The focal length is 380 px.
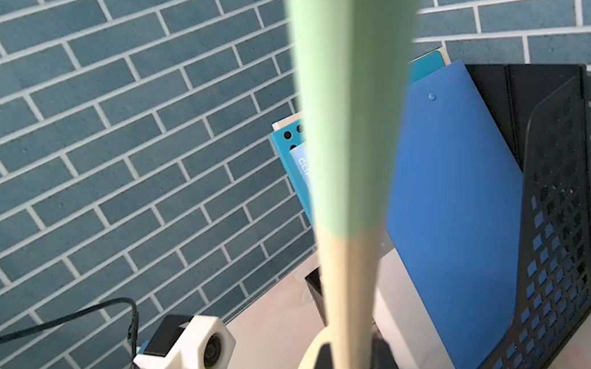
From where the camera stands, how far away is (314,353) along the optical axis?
22.3 centimetres

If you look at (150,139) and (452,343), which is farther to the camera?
(150,139)

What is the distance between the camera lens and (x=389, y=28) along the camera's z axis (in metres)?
0.039

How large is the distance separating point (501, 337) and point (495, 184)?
15.0cm

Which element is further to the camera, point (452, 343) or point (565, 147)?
point (452, 343)

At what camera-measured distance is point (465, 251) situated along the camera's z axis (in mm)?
398

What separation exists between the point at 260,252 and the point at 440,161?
1.459ft

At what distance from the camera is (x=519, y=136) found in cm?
42.3

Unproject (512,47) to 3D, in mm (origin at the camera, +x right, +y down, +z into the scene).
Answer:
(271, -158, 435)

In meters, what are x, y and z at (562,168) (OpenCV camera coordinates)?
(0.258, -0.014, 0.343)

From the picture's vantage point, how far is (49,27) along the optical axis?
1.695 ft

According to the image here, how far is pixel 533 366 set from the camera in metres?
0.402

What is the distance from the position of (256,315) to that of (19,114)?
0.426 metres

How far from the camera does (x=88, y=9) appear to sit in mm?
532

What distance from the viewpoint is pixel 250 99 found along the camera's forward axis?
0.679 meters

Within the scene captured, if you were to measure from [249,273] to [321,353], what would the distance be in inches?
27.07

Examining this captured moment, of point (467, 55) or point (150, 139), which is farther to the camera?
point (150, 139)

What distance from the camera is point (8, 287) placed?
57.6cm

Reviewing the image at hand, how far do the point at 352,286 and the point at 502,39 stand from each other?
0.490 metres

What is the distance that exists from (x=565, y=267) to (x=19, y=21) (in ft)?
2.260

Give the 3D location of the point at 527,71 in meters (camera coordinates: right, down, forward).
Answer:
(0.251, -0.113, 0.378)

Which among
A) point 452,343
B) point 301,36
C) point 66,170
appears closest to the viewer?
point 301,36

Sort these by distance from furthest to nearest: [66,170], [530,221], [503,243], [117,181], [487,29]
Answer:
[117,181] > [66,170] > [487,29] > [503,243] > [530,221]
